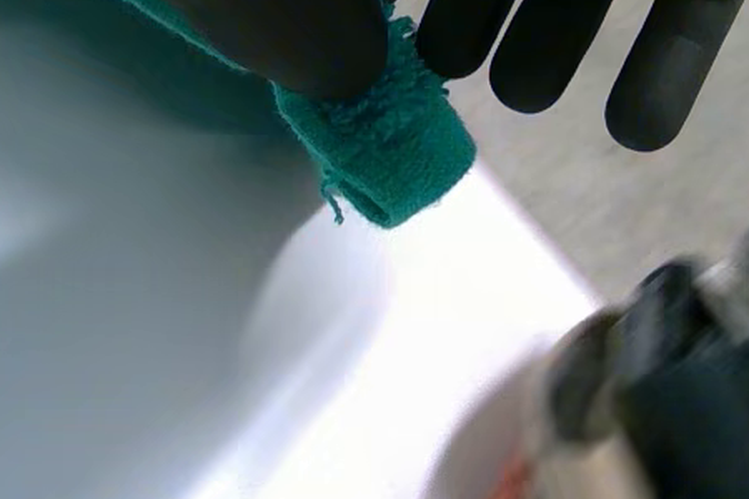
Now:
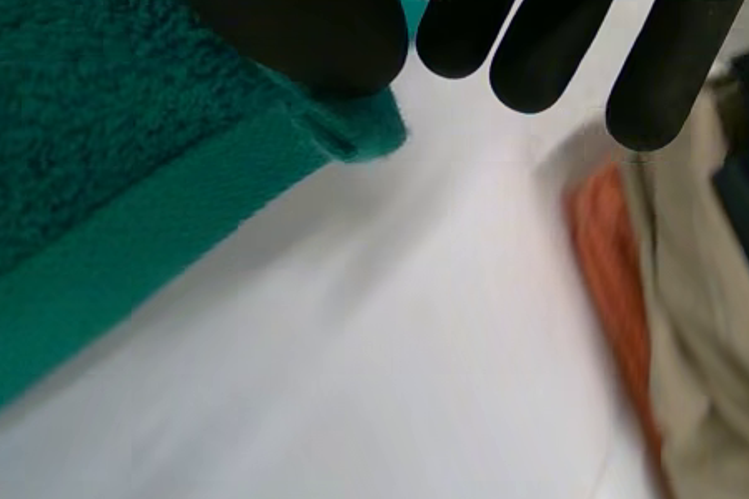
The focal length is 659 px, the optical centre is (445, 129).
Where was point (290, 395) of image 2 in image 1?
out of view
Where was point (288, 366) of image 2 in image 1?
out of view
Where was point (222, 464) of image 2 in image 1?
out of view
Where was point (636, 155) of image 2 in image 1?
out of view
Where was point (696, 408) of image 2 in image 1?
out of view
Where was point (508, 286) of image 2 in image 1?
out of view
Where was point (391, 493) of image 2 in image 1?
out of view
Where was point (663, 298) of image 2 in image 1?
out of view
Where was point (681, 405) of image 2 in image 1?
out of view
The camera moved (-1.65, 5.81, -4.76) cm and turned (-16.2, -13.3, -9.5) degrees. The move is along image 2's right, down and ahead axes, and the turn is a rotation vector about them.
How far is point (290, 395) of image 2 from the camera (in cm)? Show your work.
Same point in image 1: out of view, so can't triangulate
Depth ≈ 18.4 cm
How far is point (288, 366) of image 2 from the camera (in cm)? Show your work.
Same point in image 1: out of view, so can't triangulate
Depth ≈ 18.7 cm
